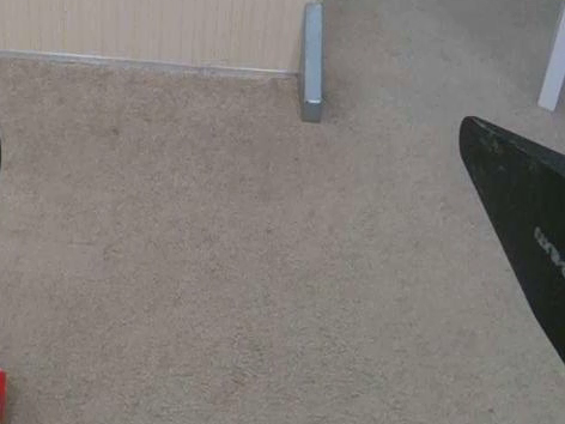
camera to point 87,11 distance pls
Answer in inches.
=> about 40.1 inches
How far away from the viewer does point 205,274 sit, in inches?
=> about 28.3 inches
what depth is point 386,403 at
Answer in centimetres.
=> about 63.8 centimetres
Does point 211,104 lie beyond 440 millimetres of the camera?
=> yes
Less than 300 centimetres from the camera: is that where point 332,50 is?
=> yes
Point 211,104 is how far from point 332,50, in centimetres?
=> about 35.4 centimetres
